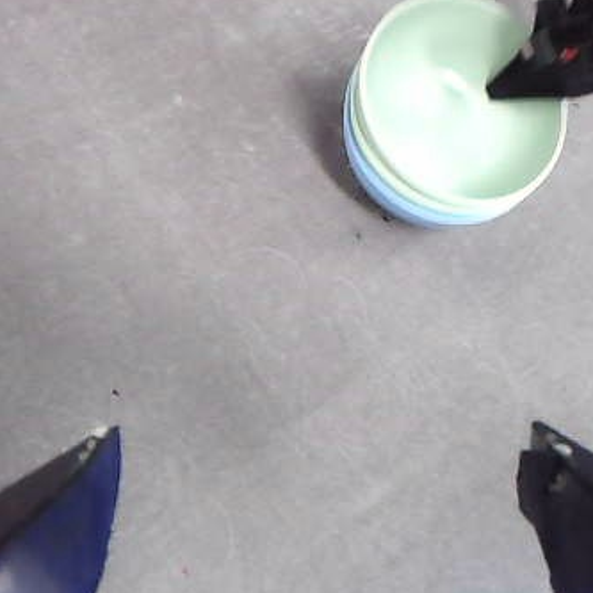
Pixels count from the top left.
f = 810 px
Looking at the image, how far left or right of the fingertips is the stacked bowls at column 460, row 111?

Right: 0.093 meters

